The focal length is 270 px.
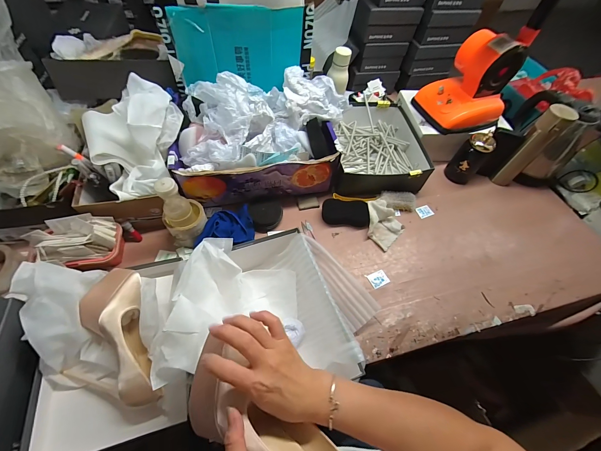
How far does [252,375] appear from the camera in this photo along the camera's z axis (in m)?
0.281

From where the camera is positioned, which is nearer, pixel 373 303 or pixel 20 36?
pixel 373 303

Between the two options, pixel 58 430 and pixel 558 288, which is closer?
pixel 58 430

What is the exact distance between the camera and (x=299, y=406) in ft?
0.967

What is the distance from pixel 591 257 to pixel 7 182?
1.435m

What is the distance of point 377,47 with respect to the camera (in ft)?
2.922

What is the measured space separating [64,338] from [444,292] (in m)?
0.764

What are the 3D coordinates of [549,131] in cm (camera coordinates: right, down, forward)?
(61.7, -23.3, 65.8)

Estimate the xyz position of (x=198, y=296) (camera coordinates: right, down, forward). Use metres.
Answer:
(-0.175, 0.122, 0.456)

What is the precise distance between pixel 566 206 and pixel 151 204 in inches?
45.02

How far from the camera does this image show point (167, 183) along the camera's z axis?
0.513 m

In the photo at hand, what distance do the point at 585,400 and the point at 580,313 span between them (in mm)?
420

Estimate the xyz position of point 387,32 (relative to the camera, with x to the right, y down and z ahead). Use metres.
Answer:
(0.280, -0.625, 0.858)

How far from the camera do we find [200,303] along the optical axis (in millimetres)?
455

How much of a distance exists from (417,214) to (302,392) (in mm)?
591

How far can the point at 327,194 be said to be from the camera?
754 millimetres

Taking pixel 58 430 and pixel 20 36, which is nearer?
pixel 58 430

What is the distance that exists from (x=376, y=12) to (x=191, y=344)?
39.37 inches

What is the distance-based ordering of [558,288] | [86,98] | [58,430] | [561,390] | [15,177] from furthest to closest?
[561,390] > [86,98] > [558,288] > [15,177] > [58,430]

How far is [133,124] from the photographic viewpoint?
1.619 ft

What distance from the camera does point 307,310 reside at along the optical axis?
527 millimetres

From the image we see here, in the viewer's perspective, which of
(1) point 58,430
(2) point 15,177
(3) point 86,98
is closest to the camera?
(1) point 58,430

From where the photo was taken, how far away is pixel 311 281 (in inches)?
20.28
